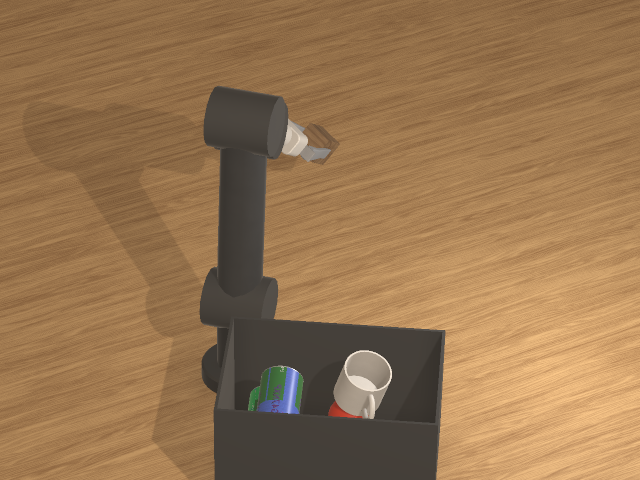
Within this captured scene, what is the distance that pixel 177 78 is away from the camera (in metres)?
5.556

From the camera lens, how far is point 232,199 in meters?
4.479

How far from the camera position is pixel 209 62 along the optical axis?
5610 millimetres

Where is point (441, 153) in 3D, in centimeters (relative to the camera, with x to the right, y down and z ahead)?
(25.4, -18.1, 533.5)

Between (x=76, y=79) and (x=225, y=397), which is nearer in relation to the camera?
(x=225, y=397)

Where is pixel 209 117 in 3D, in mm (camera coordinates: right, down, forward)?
(-191, -211, 4401)

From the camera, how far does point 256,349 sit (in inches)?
179.18

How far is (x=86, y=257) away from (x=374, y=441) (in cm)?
94.6

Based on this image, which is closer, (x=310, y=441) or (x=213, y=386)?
(x=310, y=441)

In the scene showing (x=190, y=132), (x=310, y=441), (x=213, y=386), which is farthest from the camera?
(x=190, y=132)

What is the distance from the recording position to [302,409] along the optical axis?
462.4cm

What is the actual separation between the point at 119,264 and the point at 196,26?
90.5 centimetres

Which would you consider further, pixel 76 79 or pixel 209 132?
pixel 76 79

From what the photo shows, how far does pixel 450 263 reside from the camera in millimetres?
5024

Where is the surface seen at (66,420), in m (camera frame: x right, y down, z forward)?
(-0.459, 0.327, 4.622)

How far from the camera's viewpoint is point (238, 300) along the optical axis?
4.577m

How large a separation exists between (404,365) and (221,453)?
0.392m

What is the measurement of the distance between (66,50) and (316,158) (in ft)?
3.066

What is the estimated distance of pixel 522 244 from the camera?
16.663 ft

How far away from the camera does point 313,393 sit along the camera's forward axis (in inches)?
181.08

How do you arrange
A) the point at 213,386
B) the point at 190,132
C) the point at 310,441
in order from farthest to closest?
1. the point at 190,132
2. the point at 213,386
3. the point at 310,441

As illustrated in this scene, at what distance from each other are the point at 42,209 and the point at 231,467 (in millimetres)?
983

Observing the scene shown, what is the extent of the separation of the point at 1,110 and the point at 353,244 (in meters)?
0.882
